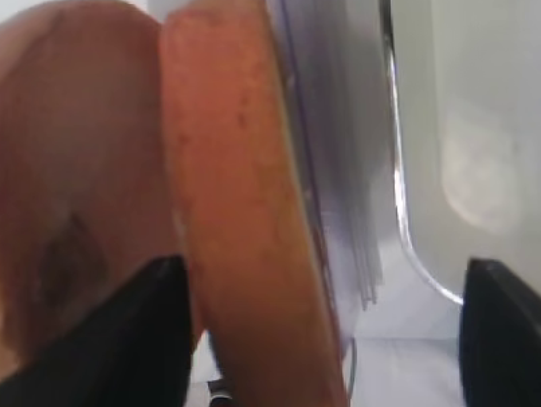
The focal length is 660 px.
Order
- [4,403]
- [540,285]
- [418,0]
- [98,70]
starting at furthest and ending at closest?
[540,285]
[418,0]
[98,70]
[4,403]

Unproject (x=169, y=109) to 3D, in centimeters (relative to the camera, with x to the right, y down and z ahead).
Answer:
(-1.5, -1.4, 10.1)

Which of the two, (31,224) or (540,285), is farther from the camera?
(540,285)

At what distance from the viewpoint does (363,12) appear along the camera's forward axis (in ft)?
0.54

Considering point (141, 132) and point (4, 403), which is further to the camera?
point (141, 132)

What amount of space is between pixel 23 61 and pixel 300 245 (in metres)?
0.06

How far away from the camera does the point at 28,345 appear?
112mm

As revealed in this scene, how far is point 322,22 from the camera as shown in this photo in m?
0.17

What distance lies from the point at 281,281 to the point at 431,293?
12.5cm

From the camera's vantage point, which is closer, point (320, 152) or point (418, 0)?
point (418, 0)

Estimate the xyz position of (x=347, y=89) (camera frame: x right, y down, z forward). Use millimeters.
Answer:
(21, -31, 176)

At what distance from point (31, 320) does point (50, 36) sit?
0.05 m

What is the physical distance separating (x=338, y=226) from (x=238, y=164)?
0.11 m

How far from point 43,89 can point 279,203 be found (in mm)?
51

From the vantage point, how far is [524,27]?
0.16m

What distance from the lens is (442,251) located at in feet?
0.63

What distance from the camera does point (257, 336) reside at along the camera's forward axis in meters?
0.10

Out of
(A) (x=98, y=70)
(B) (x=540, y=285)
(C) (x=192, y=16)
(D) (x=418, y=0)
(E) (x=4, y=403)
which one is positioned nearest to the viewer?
(E) (x=4, y=403)

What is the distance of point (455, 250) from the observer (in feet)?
0.63

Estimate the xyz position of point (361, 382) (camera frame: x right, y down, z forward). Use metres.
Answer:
(0.033, 0.064, 0.245)

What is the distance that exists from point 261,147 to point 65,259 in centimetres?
4.6

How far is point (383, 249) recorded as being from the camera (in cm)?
20.4

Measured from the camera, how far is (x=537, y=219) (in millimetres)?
185
